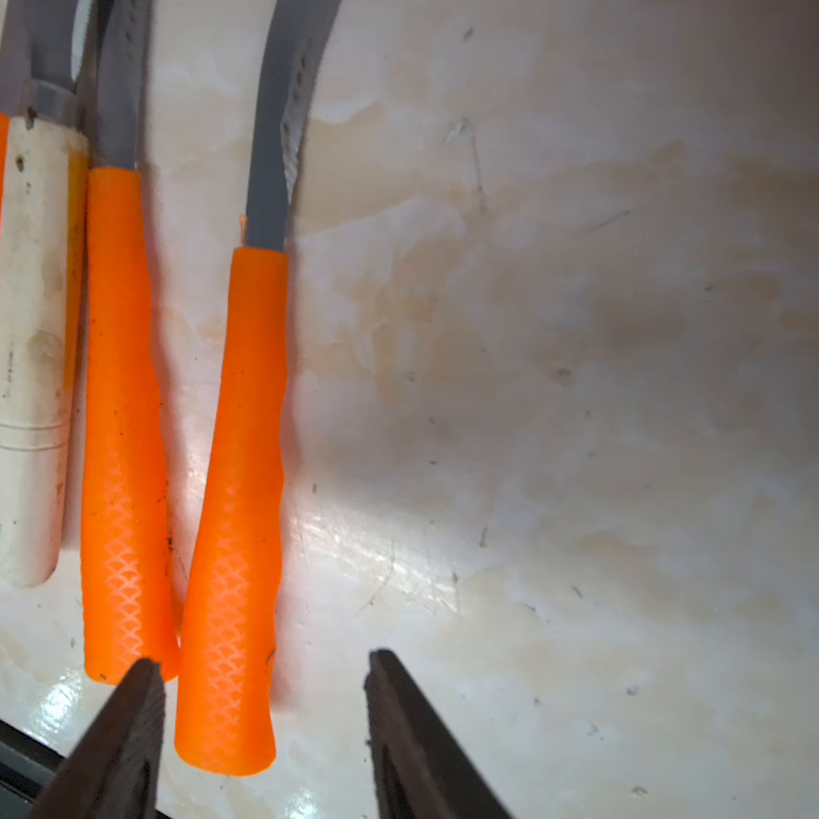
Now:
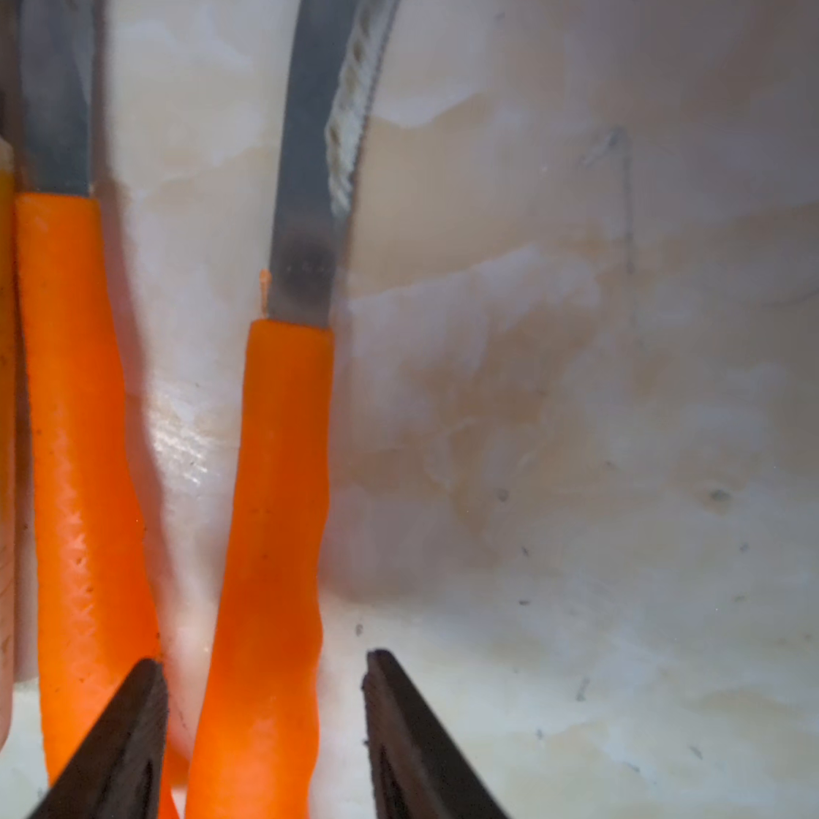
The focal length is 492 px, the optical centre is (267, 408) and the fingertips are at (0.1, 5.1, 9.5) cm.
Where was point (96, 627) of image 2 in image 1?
[123, 462]
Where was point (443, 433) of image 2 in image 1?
[367, 331]
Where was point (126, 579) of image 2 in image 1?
[146, 431]
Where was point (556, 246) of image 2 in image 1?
[433, 196]
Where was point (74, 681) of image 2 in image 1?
[106, 505]
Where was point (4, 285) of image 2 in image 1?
[78, 225]
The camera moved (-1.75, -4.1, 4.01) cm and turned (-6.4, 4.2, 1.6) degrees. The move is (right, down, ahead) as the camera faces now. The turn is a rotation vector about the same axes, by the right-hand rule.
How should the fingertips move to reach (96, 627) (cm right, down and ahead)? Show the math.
Same point in image 1: (123, 462)
Lens distortion: small
Corrected for the turn = (123, 462) rotated by (6.4, -4.2, -1.6) degrees = (85, 412)
Disparity in y = 412 − 627 = -215 px
Pixels from centre = 412 − 408 = 4 px
Depth = (focal length × move down − pixels from centre × move ahead) ÷ disparity = (492 × (-4.1) − 4 × 4.01) ÷ (-215) = (-2017.2 − 16.04) ÷ (-215) = -2033.24 ÷ (-215) = 9.5 cm
Right of the camera ≈ -3.3 cm
Down from the camera ≈ 3.9 cm
Offset = (right, down, depth) − fingertips = (-3.3, 3.9, 9.5) − (0.1, 5.1, 9.5) = (-3.4, -1.2, 0.0) cm
Between the fingers? maybe
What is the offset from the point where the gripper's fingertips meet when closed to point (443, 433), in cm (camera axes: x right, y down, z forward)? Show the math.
Same point in image 1: (367, 331)
Lens distortion: small
Corrected for the turn = (367, 331) rotated by (6.4, -4.2, -1.6) degrees = (329, 272)
Disparity in y = 272 − 433 = -161 px
Pixels from centre = 272 − 408 = -136 px
Depth = (focal length × move down − pixels from centre × move ahead) ÷ disparity = (492 × (-4.1) − (-136) × 4.01) ÷ (-161) = (-2017.2 − (-545.36)) ÷ (-161) = -1471.84 ÷ (-161) = 9.1 cm
Right of the camera = (x − centre x) × depth ÷ focal length = (443 − 267) × 9.1 ÷ 492 = 3.3 cm
Down from the camera = (y − centre y) × depth ÷ focal length = (433 − 408) × 9.1 ÷ 492 = 0.5 cm
Offset = (right, down, depth) − fingertips = (3.3, 0.5, 9.1) − (0.1, 5.1, 9.5) = (3.2, -4.6, -0.4) cm
Between the fingers? no
